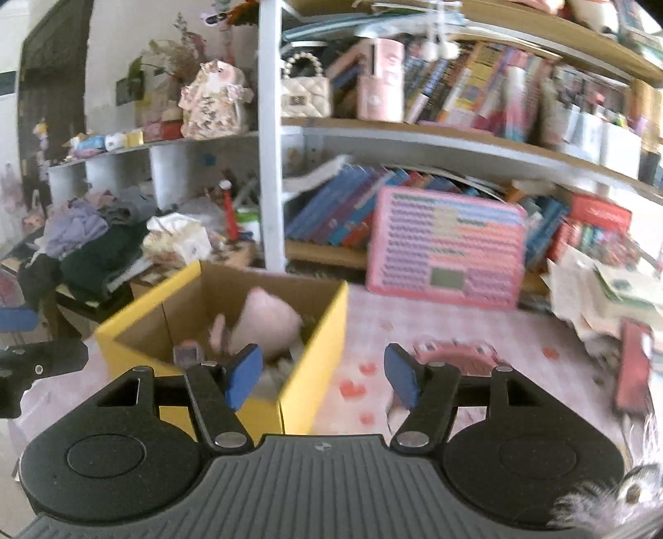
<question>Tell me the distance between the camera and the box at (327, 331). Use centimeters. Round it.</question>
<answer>Depth: 33 centimeters.</answer>
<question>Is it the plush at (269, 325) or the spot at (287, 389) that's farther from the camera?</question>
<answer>Looks like the plush at (269, 325).</answer>
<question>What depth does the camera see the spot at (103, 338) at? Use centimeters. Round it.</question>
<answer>About 27 centimeters.</answer>
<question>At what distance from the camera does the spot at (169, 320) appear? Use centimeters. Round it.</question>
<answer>It's 40 centimeters away.</answer>
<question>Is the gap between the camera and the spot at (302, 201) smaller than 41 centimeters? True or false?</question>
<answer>false</answer>
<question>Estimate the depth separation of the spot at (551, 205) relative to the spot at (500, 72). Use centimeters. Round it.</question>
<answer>The spot at (551, 205) sits 10 centimeters further back.</answer>
